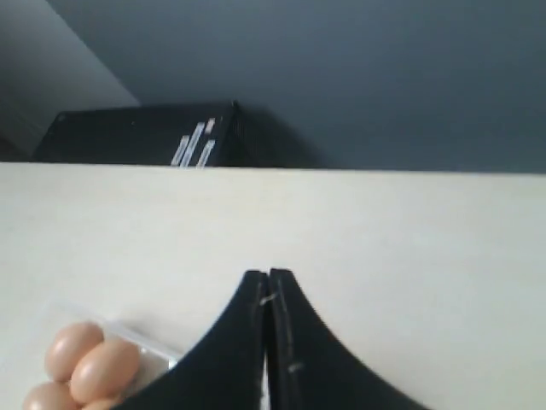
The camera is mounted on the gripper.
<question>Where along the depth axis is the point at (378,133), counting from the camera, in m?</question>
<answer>0.702 m, roughly.</answer>
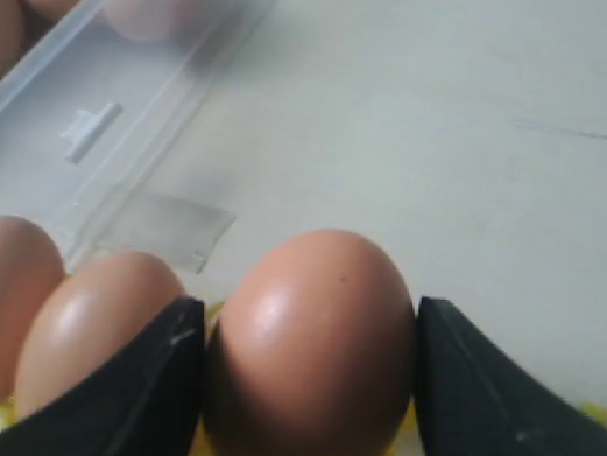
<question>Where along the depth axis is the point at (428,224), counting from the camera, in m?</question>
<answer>0.215 m, roughly.</answer>
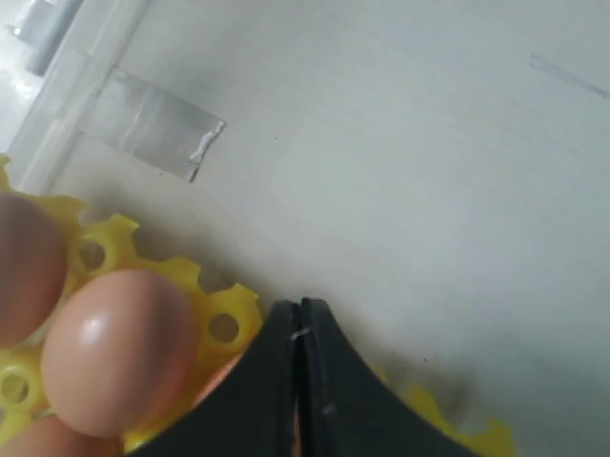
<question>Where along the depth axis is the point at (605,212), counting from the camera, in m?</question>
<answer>0.178 m, roughly.</answer>
